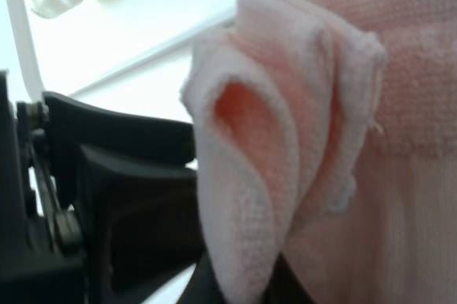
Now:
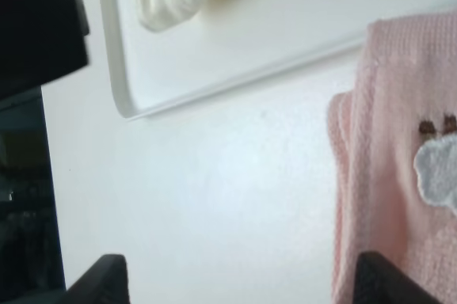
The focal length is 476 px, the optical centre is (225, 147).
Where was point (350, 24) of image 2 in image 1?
[214, 4]
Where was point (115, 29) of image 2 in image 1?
[21, 16]
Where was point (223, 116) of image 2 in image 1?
[126, 95]
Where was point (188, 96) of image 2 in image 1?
[94, 78]
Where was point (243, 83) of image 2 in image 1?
[138, 63]
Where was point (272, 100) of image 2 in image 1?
[163, 77]
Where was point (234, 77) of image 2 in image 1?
[130, 57]
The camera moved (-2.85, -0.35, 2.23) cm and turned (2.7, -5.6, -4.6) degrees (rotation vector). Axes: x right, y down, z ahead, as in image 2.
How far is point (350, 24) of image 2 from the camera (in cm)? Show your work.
Match in image 1: (214, 4)
Lens distortion: small
With the camera's turn undone = (214, 4) rotated by (-2.7, 5.6, 4.6) degrees = (271, 29)
Disparity in x = 271 - 350 = -79 px
Pixels from centre = 271 - 225 = 46 px
Depth = (focal length × move right - pixels from centre × move ahead) / disparity = (476 × (-2.85) - 46 × 2.23) / (-79) = (-1356.6 - 102.58) / (-79) = -1459.18 / (-79) = 18.5 cm
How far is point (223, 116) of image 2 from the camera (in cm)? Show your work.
Match in image 1: (126, 95)
Lens distortion: small
With the camera's turn undone = (126, 95) rotated by (-2.7, 5.6, 4.6) degrees = (177, 112)
Disparity in x = 177 - 223 = -46 px
Pixels from centre = 177 - 225 = -48 px
Depth = (focal length × move right - pixels from centre × move ahead) / disparity = (476 × (-2.85) - (-48) × 2.23) / (-46) = (-1356.6 - (-107.04)) / (-46) = -1249.56 / (-46) = 27.2 cm
